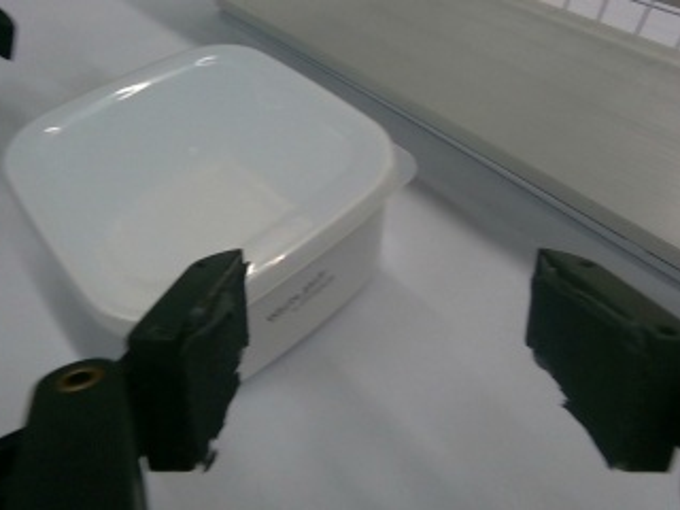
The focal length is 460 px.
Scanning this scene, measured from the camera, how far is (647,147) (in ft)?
0.740

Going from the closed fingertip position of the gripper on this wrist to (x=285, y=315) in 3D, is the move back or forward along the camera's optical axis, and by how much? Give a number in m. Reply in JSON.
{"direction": "forward", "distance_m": 0.054}

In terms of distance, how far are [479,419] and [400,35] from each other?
246 millimetres

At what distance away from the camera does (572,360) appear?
8.4cm

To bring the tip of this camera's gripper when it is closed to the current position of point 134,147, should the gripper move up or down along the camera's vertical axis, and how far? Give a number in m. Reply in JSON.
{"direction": "up", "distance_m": 0.045}

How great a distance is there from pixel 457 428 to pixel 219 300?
11.9cm

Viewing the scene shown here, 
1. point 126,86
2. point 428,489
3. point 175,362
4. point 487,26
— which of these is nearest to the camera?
point 175,362

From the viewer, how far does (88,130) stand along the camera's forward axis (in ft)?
0.562

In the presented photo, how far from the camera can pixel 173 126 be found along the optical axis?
0.175 meters

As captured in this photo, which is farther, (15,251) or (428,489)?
(15,251)

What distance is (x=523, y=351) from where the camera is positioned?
0.596ft

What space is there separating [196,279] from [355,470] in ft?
0.350

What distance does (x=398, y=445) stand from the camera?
6.42 inches

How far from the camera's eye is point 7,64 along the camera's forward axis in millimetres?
329

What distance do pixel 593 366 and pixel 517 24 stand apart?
29.4cm

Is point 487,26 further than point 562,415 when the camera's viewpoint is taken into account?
Yes

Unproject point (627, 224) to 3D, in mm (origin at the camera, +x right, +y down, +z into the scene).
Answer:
(126, -14, 199)

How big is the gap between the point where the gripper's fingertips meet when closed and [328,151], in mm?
68

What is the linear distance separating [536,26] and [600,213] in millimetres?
163

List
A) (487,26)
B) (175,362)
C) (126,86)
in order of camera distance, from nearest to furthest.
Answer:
1. (175,362)
2. (126,86)
3. (487,26)

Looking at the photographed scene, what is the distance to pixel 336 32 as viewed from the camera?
1.009 feet

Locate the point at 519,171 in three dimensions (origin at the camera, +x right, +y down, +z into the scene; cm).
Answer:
(8.9, -4.2, 22.7)

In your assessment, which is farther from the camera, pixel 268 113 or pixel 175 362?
pixel 268 113

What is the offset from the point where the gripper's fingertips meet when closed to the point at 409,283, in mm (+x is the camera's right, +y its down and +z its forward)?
(19, 6, 91)

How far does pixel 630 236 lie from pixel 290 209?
6.01 inches

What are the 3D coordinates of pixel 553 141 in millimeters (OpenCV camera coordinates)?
(109, -58, 232)

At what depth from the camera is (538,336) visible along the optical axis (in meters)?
0.096
